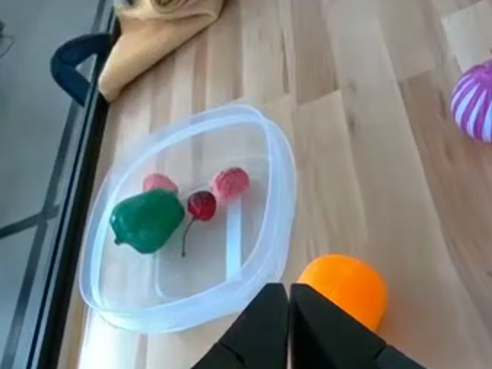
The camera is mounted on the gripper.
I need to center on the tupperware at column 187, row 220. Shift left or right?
Left.

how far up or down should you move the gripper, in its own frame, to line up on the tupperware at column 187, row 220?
Down by 2.9 inches.

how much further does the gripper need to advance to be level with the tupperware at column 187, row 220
Approximately 10.7 inches.

